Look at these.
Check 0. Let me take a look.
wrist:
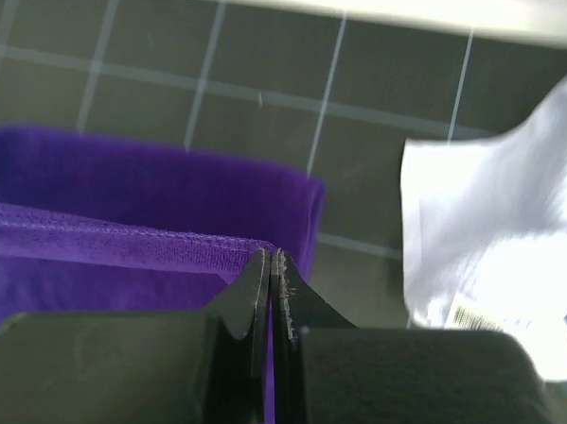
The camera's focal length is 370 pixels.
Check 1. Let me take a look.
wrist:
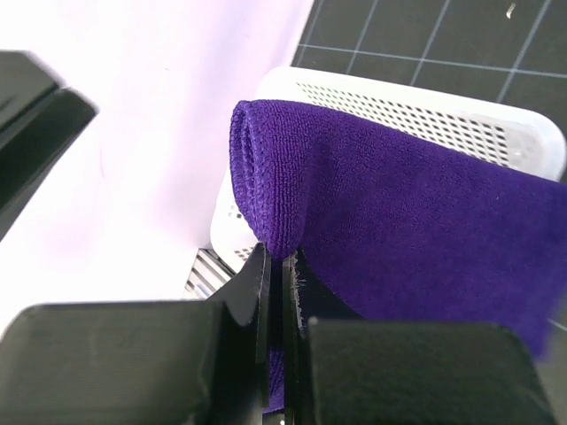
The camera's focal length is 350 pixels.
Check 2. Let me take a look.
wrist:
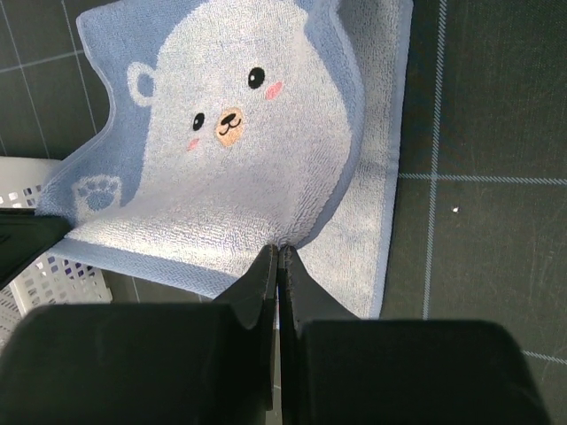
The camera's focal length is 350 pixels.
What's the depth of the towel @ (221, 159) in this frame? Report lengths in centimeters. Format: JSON {"value_cm": 23.1}
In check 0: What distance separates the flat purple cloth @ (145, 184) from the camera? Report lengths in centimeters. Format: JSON {"value_cm": 31.7}
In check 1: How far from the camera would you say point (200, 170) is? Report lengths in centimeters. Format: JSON {"value_cm": 61.4}
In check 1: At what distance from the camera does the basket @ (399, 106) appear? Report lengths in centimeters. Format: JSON {"value_cm": 33.9}
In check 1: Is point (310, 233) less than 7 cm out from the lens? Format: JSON {"value": false}
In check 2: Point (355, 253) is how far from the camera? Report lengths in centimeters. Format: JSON {"value_cm": 24.2}
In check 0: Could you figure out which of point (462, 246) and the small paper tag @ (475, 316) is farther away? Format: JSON {"value": "point (462, 246)"}
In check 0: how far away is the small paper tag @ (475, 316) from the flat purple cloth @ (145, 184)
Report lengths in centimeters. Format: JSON {"value_cm": 26.4}
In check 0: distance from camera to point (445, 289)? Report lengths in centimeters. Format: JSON {"value_cm": 21.5}
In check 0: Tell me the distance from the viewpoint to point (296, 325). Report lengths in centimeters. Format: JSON {"value_cm": 7.5}
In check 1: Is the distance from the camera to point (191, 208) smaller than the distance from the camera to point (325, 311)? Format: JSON {"value": false}
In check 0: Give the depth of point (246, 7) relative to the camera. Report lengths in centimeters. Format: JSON {"value_cm": 32.3}
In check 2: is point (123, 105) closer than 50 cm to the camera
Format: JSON {"value": true}
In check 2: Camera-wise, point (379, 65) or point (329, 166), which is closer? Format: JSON {"value": "point (329, 166)"}
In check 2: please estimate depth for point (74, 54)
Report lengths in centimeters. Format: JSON {"value_cm": 32.5}
